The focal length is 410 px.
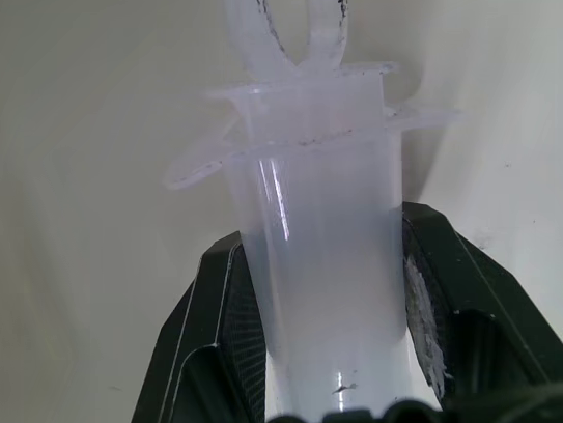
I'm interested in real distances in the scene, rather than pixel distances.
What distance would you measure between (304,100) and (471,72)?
46 mm

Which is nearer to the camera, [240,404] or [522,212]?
[240,404]

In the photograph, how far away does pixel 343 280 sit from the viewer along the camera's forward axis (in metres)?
0.08

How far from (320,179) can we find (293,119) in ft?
0.04

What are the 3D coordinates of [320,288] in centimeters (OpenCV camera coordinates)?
(0.8, 1.5, 7.9)

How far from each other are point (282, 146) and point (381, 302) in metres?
0.04

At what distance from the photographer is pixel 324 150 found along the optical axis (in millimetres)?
70

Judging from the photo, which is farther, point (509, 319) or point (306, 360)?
point (306, 360)

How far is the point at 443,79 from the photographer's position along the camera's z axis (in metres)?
0.09

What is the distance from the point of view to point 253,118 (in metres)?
0.07

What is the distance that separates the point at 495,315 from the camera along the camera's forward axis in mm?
61

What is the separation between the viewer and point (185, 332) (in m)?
0.06

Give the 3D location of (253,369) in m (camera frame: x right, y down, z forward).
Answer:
(-0.005, 0.029, 0.075)

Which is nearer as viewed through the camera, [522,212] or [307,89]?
[307,89]

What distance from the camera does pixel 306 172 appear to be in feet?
0.23

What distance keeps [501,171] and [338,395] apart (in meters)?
0.07

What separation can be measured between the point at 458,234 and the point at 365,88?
0.100ft

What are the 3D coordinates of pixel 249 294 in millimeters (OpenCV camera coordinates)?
(-6, 17, 82)

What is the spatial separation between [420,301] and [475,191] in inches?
1.57

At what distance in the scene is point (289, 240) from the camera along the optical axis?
2.99 inches

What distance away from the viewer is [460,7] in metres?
0.09
